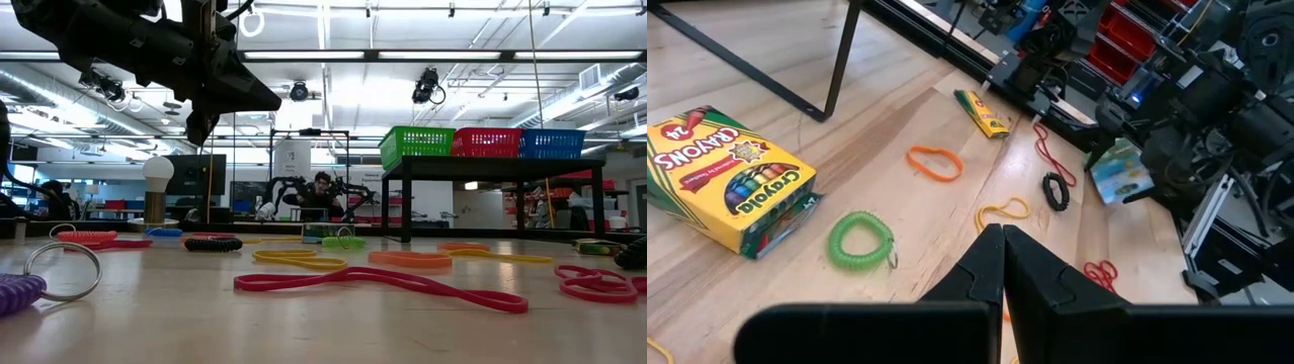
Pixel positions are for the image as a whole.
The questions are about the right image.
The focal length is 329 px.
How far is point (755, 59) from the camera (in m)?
0.348
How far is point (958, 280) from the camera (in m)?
0.068
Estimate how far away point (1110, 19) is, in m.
3.522
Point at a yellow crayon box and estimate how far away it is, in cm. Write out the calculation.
Pixel: (729, 176)
Endpoints: (695, 228), (750, 132)
Span in the image = √((750 - 695)² + (228 - 132)²) = 111 px
Actual span ≈ 7.9 cm
Depth = focal length · actual span / span in the image = 329 · 7.9 / 111 = 23.4 cm
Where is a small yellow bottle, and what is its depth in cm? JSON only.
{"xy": [980, 112], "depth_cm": 47.9}
